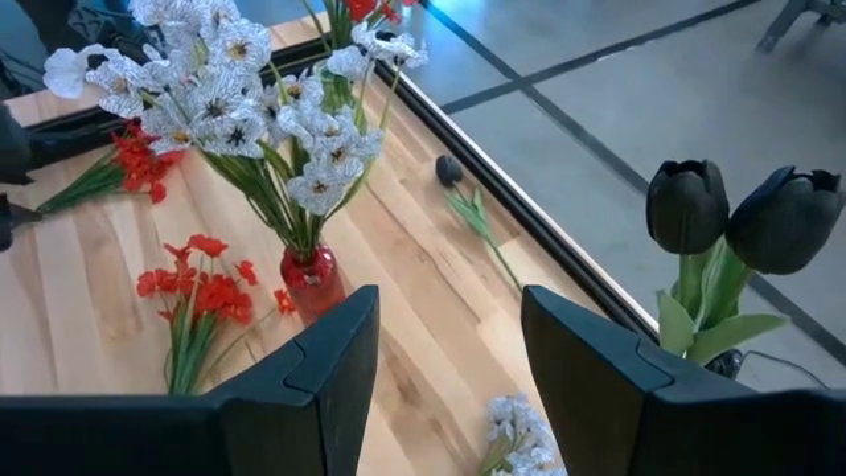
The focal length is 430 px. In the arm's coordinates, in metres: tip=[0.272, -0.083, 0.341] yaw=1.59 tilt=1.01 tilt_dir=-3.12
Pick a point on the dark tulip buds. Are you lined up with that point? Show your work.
Dark tulip buds: pixel (783, 225)
Where the gripper would land if it went straight down: below the picture
Gap right in the picture ≈ 0.143 m
Gap up in the picture ≈ 0.060 m
Picture right, in the arm's axes = (cos(yaw), sin(yaw)) = (cos(1.59), sin(1.59)) = (-0.019, 1.000)
Picture up, in the arm's axes = (-sin(yaw), cos(yaw)) = (-1.000, -0.019)
Move = gap right × picture right + gap up × picture up = 0.143 × (-0.019, 1.000) + 0.060 × (-1.000, -0.019) = (-0.063, 0.142) m
Goal = tip + move = (0.272, -0.083) + (-0.063, 0.142) = (0.209, 0.059) m
Length of the move = √((-0.063)² + 0.142²) = 0.155 m
Lined up (within 0.02 m)? 0.155 ≥ 0.02, so no
